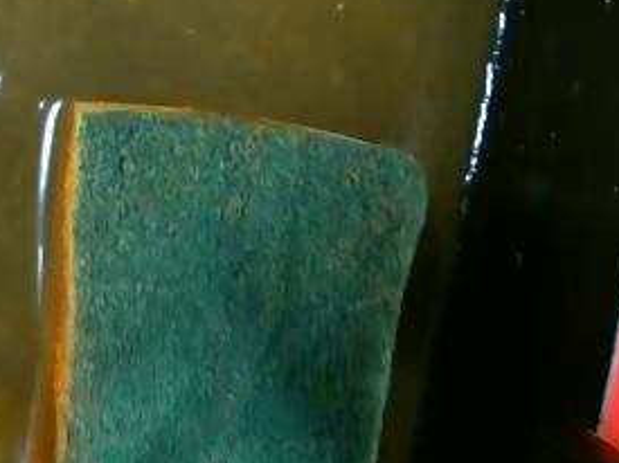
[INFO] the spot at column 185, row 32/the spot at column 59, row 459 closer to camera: spot at column 59, row 459
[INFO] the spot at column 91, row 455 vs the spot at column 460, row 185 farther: spot at column 460, row 185
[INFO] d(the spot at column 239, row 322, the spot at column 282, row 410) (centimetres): 1.6
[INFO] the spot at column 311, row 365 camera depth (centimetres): 11.6
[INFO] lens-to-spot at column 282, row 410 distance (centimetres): 11.5
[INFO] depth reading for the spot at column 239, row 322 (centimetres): 11.1
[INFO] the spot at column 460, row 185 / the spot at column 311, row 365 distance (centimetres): 5.7
